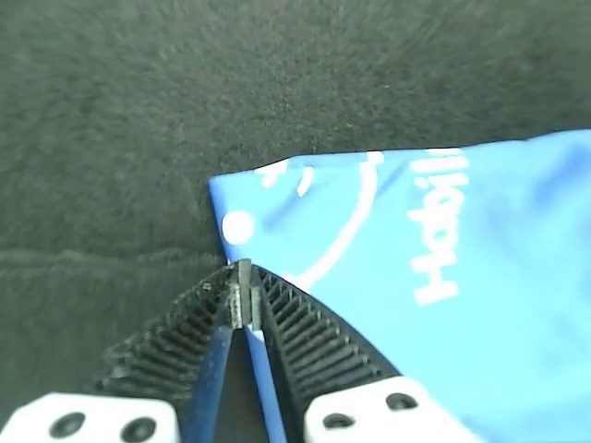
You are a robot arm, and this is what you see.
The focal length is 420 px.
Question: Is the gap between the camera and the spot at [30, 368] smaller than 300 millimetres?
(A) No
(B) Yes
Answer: B

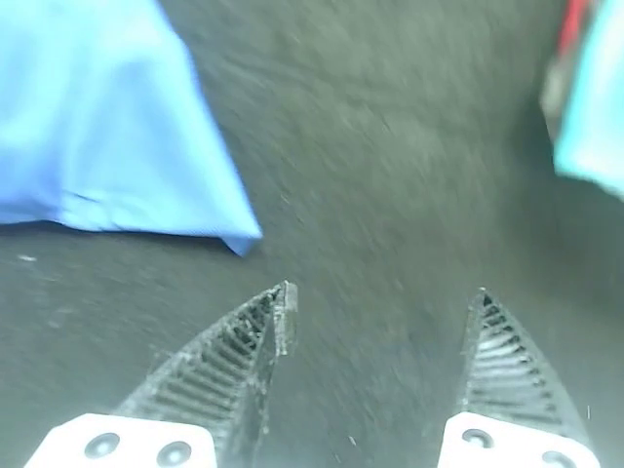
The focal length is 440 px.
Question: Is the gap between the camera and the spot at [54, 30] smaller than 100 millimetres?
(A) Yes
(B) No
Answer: B

